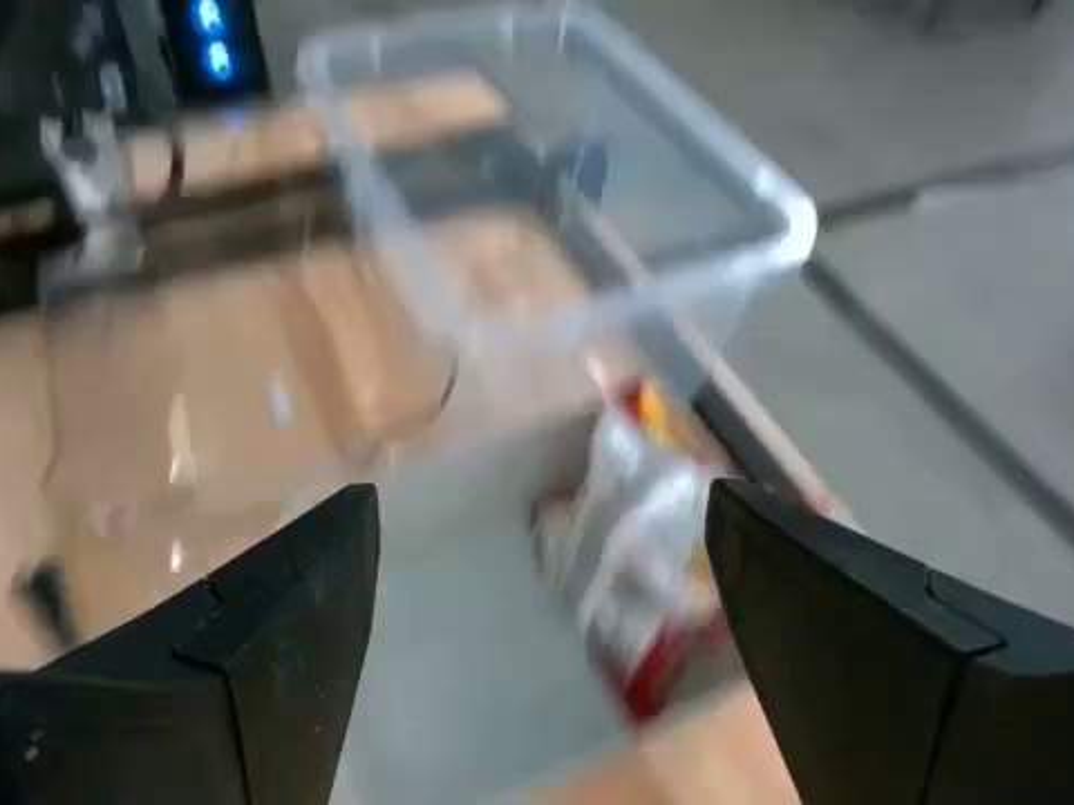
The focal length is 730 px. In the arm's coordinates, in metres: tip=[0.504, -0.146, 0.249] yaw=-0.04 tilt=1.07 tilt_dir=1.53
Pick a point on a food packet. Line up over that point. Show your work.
Food packet: pixel (641, 557)
Going straight down, the gripper lands: below the picture
Offset right in the picture ≈ 0.049 m
Offset up in the picture ≈ 0.081 m
Picture right, in the arm's axes = (cos(yaw), sin(yaw)) = (cos(-0.04), sin(-0.04)) = (0.999, -0.040)
Picture up, in the arm's axes = (-sin(yaw), cos(yaw)) = (0.040, 0.999)
Move = offset right × picture right + offset up × picture up = 0.049 × (0.999, -0.040) + 0.081 × (0.040, 0.999) = (0.052, 0.079) m
Target = tip + move = (0.504, -0.146) + (0.052, 0.079) = (0.556, -0.067) m
Distance to move = √(0.052² + 0.079²) = 0.095 m
Lined up before the move (within 0.02 m)? 0.095 ≥ 0.02, so no
